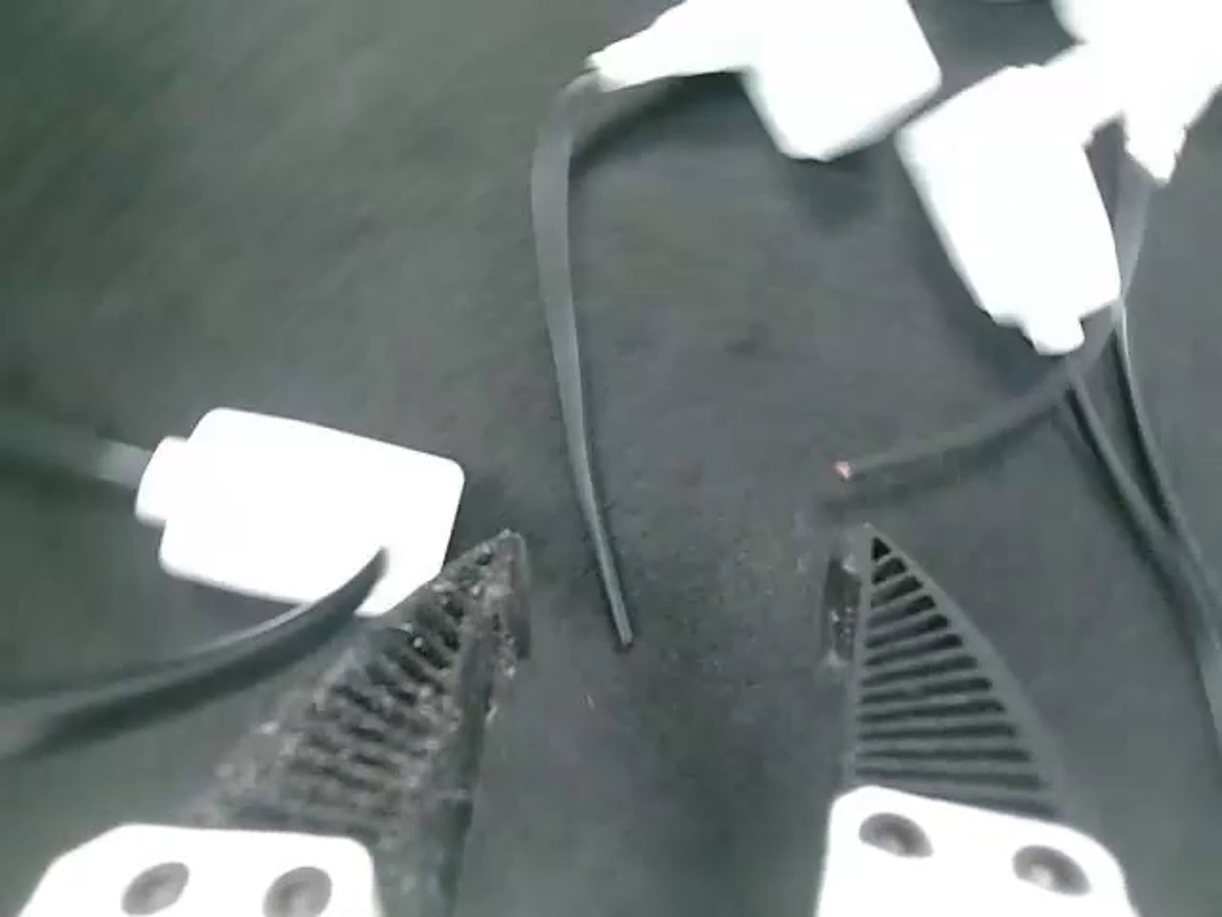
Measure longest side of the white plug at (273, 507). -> Probably 6.2 cm.
